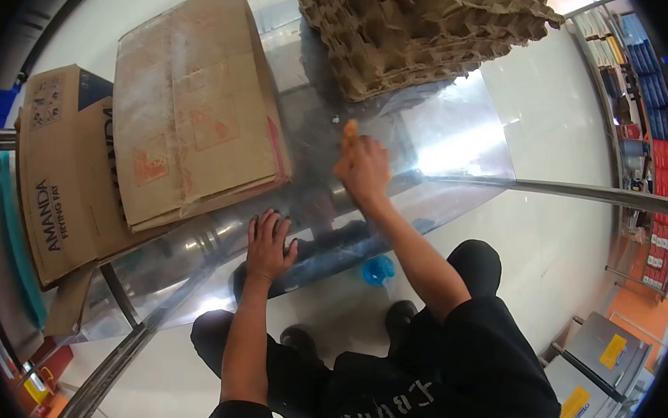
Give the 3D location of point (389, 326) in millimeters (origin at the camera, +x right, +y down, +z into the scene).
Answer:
(174, 362, 656)

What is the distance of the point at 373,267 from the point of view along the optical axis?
0.59 meters

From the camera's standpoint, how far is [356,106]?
1.455ft

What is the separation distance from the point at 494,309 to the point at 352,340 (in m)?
0.52

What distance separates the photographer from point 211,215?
47.94 inches

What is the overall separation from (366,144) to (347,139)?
0.04 m

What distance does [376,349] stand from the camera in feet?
2.15

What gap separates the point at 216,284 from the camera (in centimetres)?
99.7

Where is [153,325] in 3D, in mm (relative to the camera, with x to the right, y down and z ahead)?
(-515, 334, 472)

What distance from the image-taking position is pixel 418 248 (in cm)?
35.0

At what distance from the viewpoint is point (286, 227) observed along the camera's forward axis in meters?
0.45

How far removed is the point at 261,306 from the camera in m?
0.38

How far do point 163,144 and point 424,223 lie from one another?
51.5 cm

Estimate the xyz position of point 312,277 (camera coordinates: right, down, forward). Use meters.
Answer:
(-0.047, 0.152, 0.514)

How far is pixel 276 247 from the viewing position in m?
0.44
